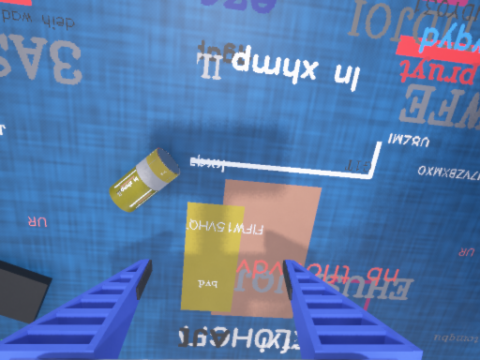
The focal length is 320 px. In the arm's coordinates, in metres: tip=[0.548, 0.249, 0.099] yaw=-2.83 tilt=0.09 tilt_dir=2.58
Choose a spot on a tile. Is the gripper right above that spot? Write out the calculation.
Tile: at (22, 292)
Spot straight below the gripper: (218, 182)
Offset right in the image ≈ -0.175 m
Offset up in the image ≈ -0.099 m
Image right, in the arm's axes = (cos(yaw), sin(yaw)) = (cos(-2.83), sin(-2.83)) = (-0.952, -0.307)
Image up, in the arm's axes = (-sin(yaw), cos(yaw)) = (0.307, -0.952)
Move = offset right · image right + offset up · image up = -0.175 · (-0.952, -0.307) + (-0.099) · (0.307, -0.952) = (0.136, 0.148) m
Goal = tip + move = (0.548, 0.249) + (0.136, 0.148) = (0.684, 0.397) m
Length of the move = √(0.136² + 0.148²) = 0.201 m
Lined up (within 0.02 m)? 0.201 ≥ 0.02, so no
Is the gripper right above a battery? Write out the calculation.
Battery: at (144, 180)
Spot straight below the gripper: (218, 182)
Offset right in the image ≈ -0.053 m
Offset up in the image ≈ 0.013 m
Image right, in the arm's axes = (cos(yaw), sin(yaw)) = (cos(-2.83), sin(-2.83)) = (-0.952, -0.307)
Image up, in the arm's axes = (-sin(yaw), cos(yaw)) = (0.307, -0.952)
Move = offset right · image right + offset up · image up = -0.053 · (-0.952, -0.307) + 0.013 · (0.307, -0.952) = (0.054, 0.004) m
Goal = tip + move = (0.548, 0.249) + (0.054, 0.004) = (0.602, 0.253) m
Length of the move = √(0.054² + 0.004²) = 0.054 m
Lined up (within 0.02 m)? 0.054 ≥ 0.02, so no
